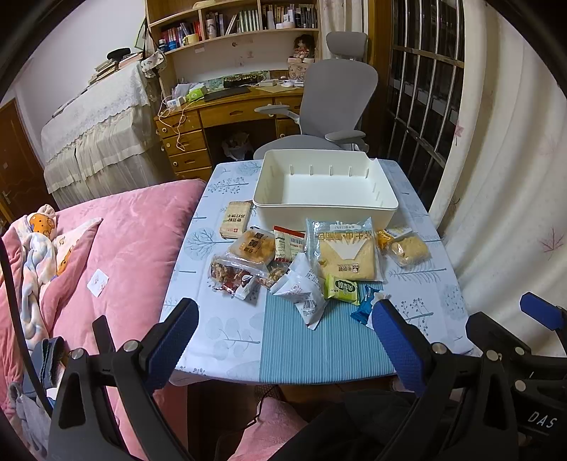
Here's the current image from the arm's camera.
With point [140, 163] set to zero depth, point [241, 152] sits at 43.1cm.
The estimated depth of point [271, 272] from the camera is 40.3cm.
The estimated depth of point [349, 167] from the camera is 60.8cm.
In the depth comparison of point [132, 166] and point [173, 404], the closer one is point [173, 404].
The distance from the camera to point [234, 290] is 38.9cm.
